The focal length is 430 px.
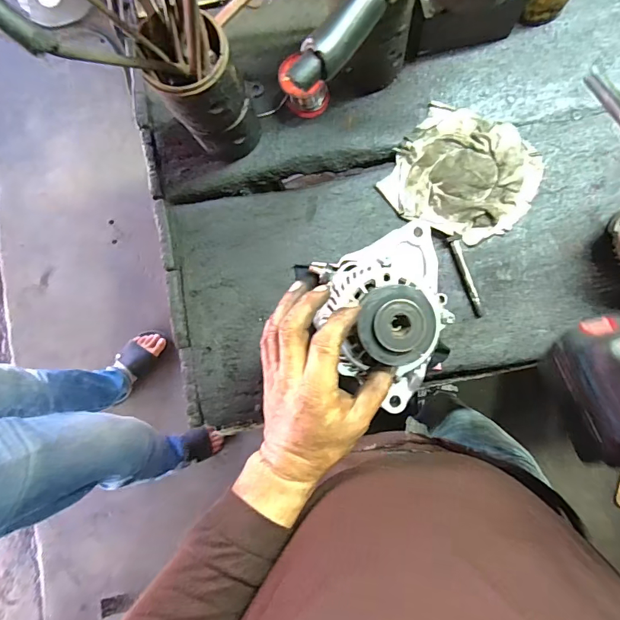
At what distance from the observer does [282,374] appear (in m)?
0.362

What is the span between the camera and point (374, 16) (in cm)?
28.7

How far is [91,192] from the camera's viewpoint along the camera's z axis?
134.7cm

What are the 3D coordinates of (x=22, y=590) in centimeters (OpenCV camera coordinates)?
(-87.7, 85.7, 148.9)

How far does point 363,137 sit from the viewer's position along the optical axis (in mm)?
511

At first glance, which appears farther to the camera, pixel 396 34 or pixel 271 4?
pixel 271 4

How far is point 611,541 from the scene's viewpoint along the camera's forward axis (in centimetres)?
116.9

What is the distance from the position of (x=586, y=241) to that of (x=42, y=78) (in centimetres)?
158.4

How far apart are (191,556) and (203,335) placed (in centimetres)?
24.5

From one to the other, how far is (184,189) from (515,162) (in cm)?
40.5

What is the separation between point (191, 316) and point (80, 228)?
1.016 metres

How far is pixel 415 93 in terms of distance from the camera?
498 mm

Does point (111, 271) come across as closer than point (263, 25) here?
No

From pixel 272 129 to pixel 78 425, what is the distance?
1.877 ft

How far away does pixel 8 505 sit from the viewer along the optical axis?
2.069 feet

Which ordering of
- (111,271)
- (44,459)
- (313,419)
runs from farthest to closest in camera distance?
(111,271), (44,459), (313,419)

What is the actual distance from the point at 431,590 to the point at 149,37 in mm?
467

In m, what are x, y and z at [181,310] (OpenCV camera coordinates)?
(-0.153, -0.002, 0.532)

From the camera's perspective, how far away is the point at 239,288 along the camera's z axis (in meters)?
0.535

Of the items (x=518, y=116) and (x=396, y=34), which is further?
(x=518, y=116)

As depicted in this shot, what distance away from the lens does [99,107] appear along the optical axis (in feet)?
4.424

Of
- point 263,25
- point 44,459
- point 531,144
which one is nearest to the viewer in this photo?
point 531,144

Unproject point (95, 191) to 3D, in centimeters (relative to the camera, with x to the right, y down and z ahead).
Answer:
(-65.3, -36.9, 134.4)
